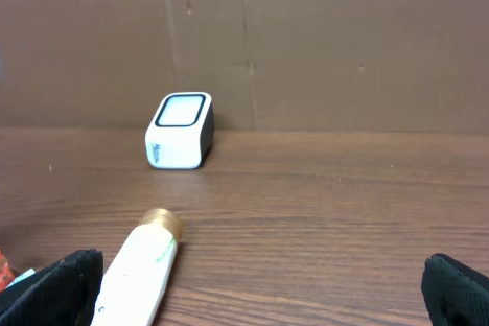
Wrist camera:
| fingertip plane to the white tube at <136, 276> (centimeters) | 14.8 |
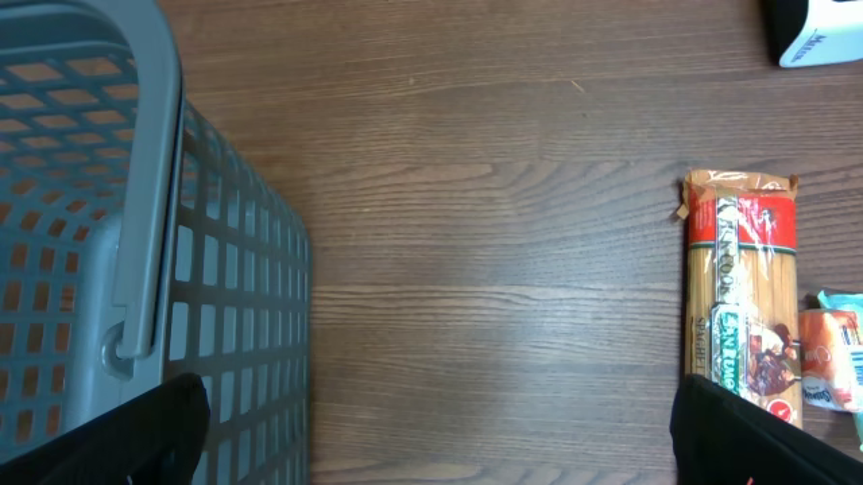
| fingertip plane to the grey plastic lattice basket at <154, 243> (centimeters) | 7.2 |
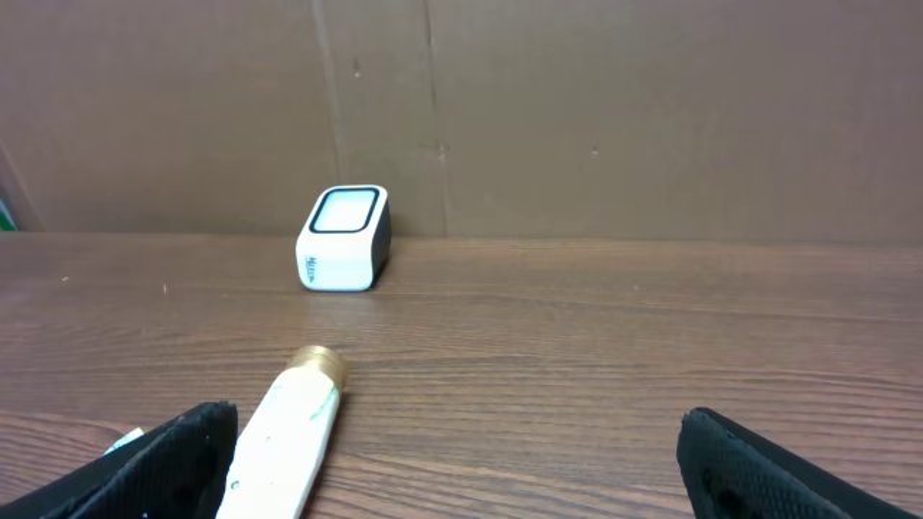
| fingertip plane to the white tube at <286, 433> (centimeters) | 15.3 |
